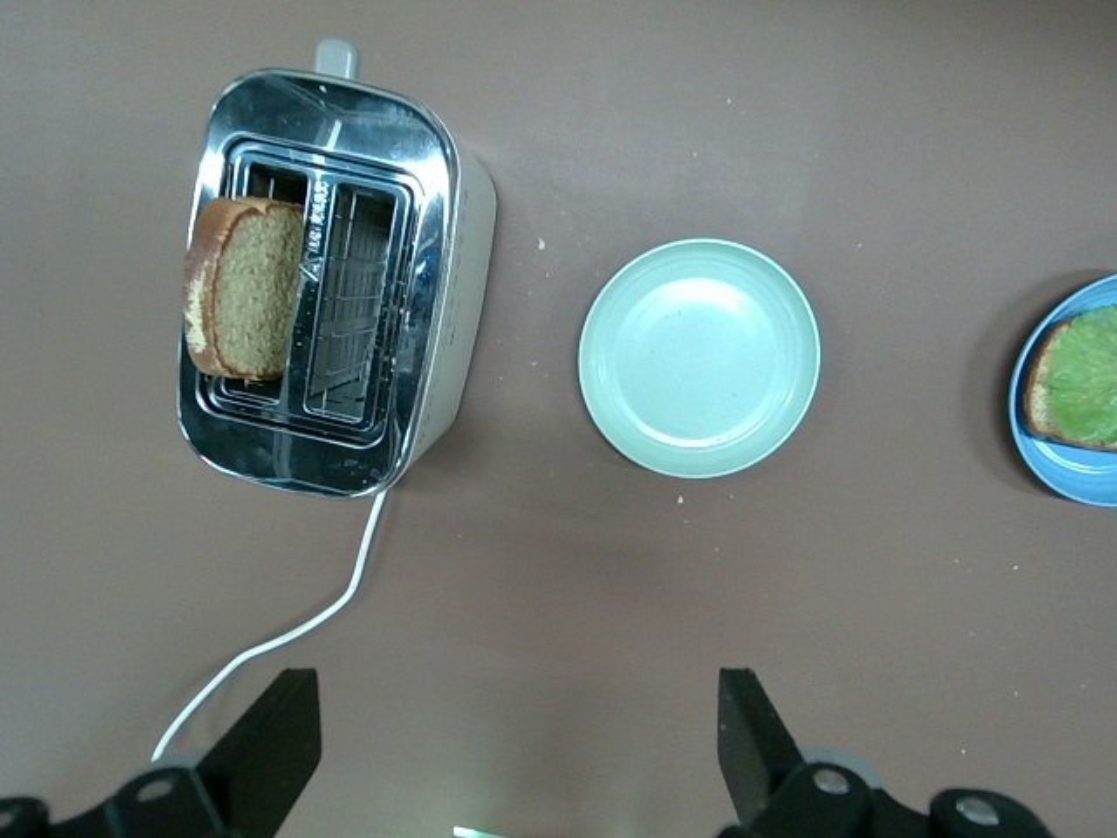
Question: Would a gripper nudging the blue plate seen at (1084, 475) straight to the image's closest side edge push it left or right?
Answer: Right

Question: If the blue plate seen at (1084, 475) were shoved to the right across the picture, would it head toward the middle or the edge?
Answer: The edge

